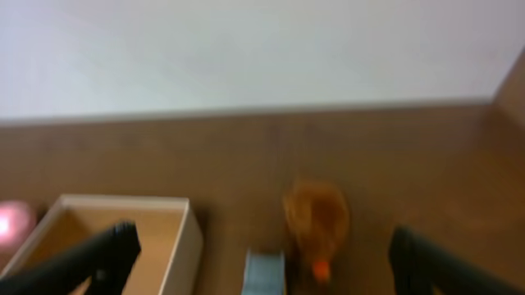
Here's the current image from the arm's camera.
In this image, how far are the gripper's fingertips from the box at (83, 214)? ~38.5 cm.
